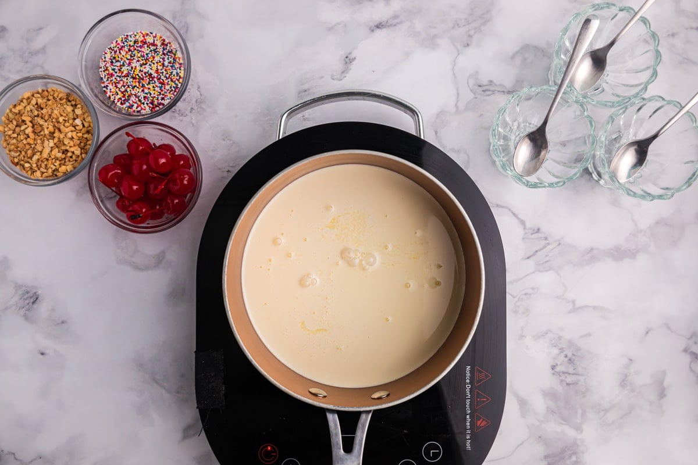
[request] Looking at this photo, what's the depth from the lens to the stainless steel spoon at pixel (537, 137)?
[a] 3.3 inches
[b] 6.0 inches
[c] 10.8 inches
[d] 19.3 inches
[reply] d
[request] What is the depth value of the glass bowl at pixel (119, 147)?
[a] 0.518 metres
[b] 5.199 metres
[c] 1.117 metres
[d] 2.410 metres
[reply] a
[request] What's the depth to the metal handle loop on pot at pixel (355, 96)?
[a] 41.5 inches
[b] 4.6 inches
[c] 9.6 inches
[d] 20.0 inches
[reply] d
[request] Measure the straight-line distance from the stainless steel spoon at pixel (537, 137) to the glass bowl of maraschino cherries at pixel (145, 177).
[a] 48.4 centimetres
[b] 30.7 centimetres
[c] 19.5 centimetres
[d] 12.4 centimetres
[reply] b
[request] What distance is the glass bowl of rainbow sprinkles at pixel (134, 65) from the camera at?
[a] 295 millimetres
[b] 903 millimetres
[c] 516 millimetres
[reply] c
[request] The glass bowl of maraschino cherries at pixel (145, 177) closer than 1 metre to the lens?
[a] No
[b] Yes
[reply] b
